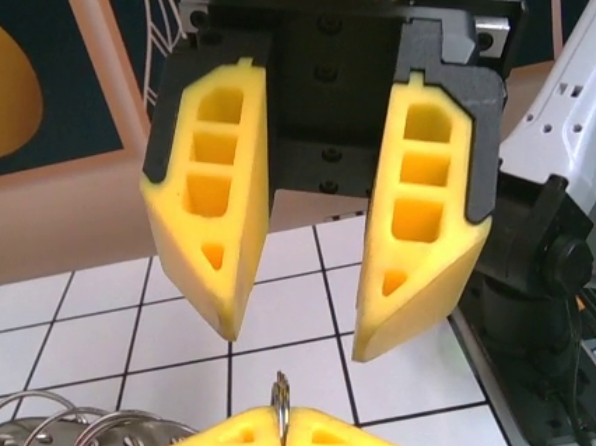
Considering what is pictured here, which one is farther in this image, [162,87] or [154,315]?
[154,315]

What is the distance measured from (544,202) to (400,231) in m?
0.26

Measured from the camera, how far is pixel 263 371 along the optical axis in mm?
479

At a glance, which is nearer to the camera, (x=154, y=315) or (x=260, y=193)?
(x=260, y=193)

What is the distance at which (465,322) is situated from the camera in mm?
485

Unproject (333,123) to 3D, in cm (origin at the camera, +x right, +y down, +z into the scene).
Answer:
(1.1, -3.0, 17.2)

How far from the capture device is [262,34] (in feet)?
0.48

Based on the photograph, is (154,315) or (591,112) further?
(154,315)

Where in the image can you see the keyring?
(283, 401)

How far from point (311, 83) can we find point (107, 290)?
1.728 ft

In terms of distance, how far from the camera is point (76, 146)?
67.4cm

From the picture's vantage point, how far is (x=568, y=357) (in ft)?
1.35

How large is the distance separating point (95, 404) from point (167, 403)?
0.07 metres

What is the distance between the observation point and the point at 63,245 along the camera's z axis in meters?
0.74

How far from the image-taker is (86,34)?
0.61 m

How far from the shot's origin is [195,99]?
0.439 feet

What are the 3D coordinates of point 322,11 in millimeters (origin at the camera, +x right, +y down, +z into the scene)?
(6, -55, 145)

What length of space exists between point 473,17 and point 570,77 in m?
0.26
